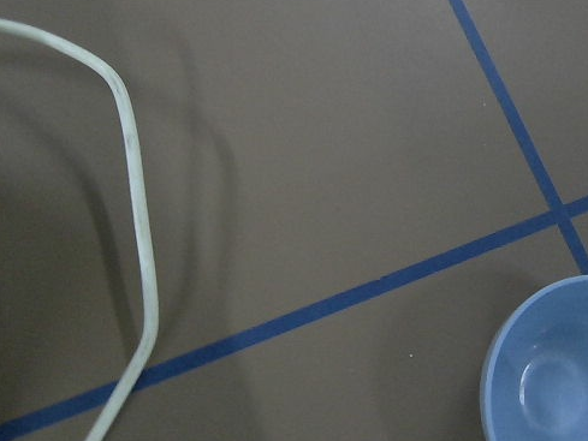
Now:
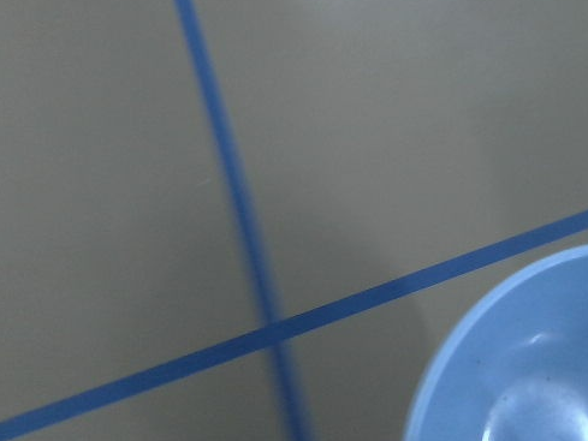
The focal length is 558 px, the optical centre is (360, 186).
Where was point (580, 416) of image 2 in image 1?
out of view
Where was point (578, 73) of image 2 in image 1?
out of view
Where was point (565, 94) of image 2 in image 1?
out of view
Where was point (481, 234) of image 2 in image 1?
out of view
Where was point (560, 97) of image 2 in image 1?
out of view
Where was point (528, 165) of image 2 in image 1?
out of view
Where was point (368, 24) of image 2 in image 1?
out of view
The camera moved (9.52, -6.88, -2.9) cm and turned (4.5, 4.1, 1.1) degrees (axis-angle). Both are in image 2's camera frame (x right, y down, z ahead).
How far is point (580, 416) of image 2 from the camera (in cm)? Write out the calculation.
Same point in image 1: out of view, so can't triangulate
Estimated depth ≈ 20.4 cm
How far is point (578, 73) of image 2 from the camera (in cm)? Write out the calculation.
Same point in image 1: out of view, so can't triangulate
Estimated depth ≈ 33.6 cm
